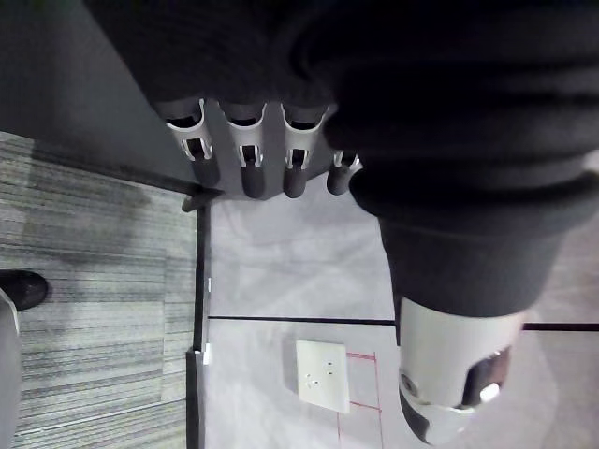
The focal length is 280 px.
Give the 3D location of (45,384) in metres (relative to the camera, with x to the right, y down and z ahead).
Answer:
(-0.447, 0.258, 0.480)

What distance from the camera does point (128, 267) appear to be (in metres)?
0.59

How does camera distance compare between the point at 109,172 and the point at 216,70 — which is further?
the point at 109,172

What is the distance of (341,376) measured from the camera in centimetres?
38.6

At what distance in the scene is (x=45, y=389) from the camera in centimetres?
47.8

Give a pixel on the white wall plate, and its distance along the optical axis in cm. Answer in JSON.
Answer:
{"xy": [324, 376], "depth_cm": 40.7}

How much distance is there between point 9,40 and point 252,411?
0.59 meters

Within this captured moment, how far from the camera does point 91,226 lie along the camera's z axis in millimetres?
554

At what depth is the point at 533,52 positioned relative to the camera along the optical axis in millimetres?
36

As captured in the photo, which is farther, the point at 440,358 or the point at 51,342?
the point at 51,342

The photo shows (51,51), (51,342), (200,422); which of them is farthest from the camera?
(200,422)

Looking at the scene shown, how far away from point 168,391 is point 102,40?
2.083 feet

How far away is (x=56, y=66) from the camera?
0.24 metres

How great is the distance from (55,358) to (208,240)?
35.7cm

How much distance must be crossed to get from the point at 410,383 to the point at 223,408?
0.65 m

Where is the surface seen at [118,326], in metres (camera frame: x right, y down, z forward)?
(-0.372, 0.184, 0.562)

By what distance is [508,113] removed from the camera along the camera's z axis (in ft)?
0.13

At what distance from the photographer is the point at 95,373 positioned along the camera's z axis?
53.0cm
